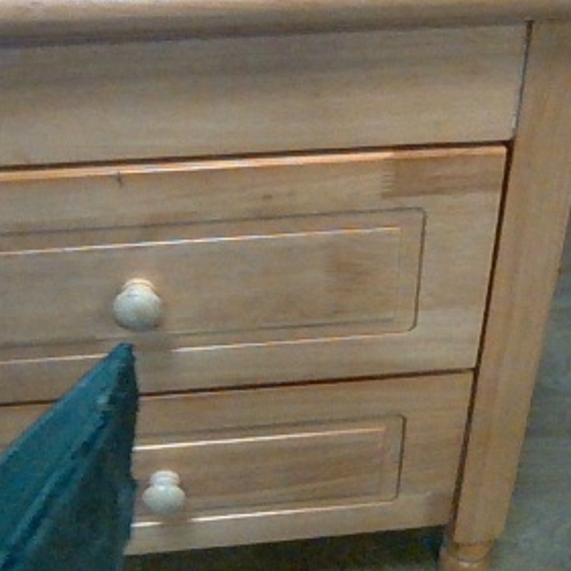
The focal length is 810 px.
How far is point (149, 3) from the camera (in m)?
0.341
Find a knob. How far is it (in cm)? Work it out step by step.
Pixel: (137, 305)
Endpoints: (137, 279), (137, 330)
Size in pixels = 330 − 279 = 51 px
True size ≈ 2.7 cm
Distance from the camera = focal length × true size / size in pixels = 810 × 2.7 / 51 = 42.9 cm
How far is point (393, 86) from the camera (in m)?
0.386
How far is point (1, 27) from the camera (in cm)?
33.9
